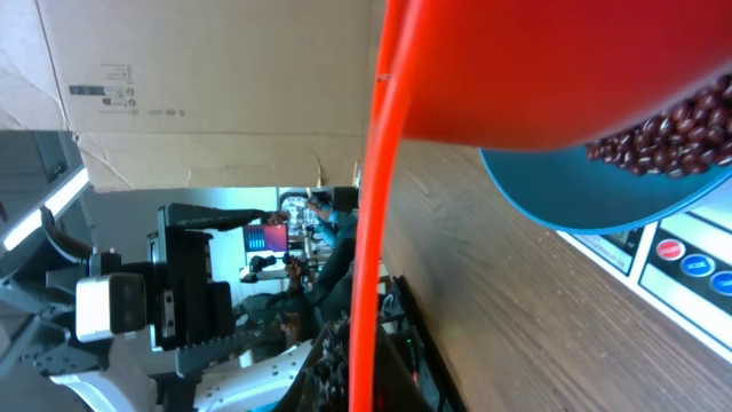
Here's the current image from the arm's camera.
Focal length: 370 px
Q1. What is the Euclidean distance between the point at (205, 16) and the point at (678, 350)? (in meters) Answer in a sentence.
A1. distance from the point at (205, 16) to the point at (678, 350) is roughly 0.912 m

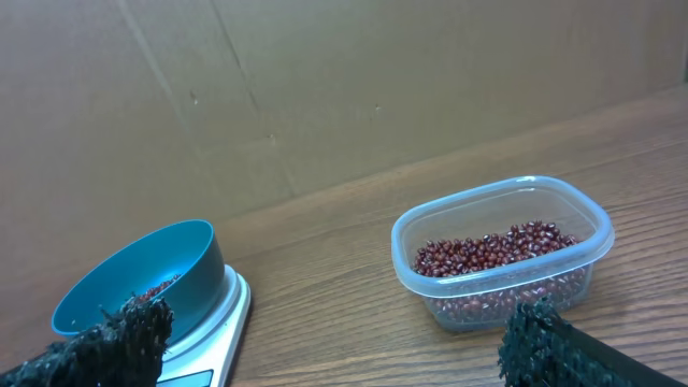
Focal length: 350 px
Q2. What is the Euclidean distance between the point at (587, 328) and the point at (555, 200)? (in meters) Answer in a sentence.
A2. distance from the point at (587, 328) to the point at (555, 200) is roughly 0.105 m

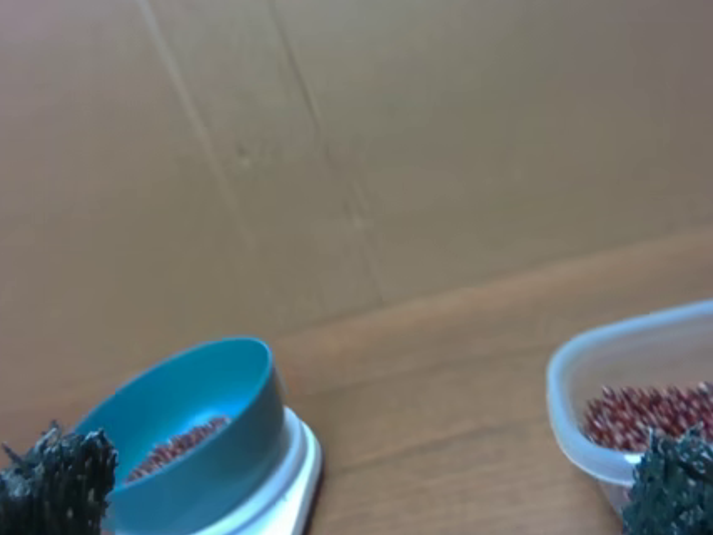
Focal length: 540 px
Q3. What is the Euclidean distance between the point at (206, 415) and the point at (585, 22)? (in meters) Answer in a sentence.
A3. distance from the point at (206, 415) to the point at (585, 22) is roughly 0.509 m

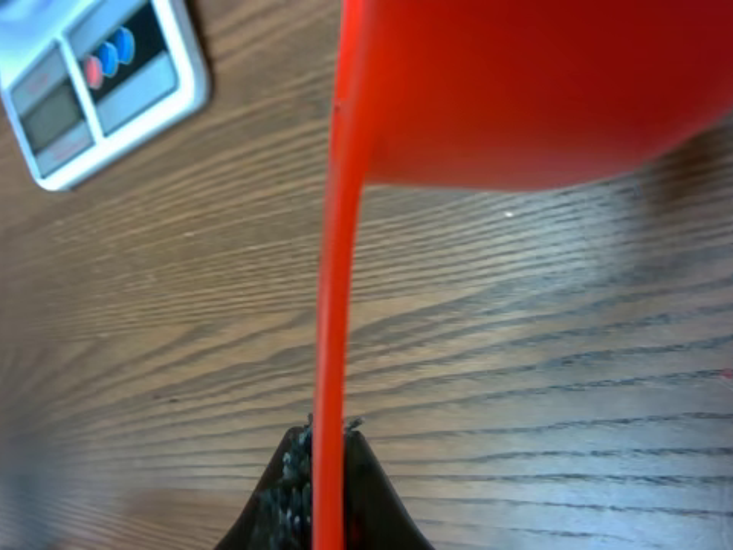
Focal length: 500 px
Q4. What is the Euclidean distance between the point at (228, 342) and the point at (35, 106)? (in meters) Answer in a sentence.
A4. distance from the point at (228, 342) to the point at (35, 106) is roughly 0.178 m

